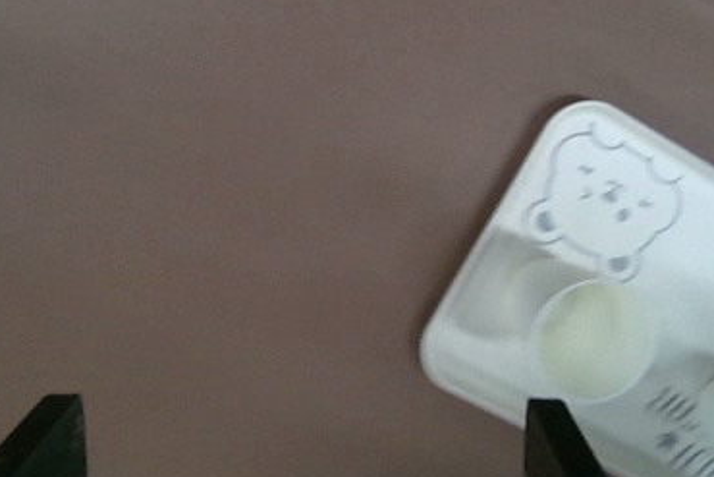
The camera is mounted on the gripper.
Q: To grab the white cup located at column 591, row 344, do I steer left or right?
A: right
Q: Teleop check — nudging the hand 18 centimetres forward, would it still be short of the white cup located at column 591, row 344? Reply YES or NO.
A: YES
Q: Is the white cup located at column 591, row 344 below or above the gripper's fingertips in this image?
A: above
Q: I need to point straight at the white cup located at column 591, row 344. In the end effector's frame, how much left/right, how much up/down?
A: 16.5 centimetres to the right; 8.8 centimetres down
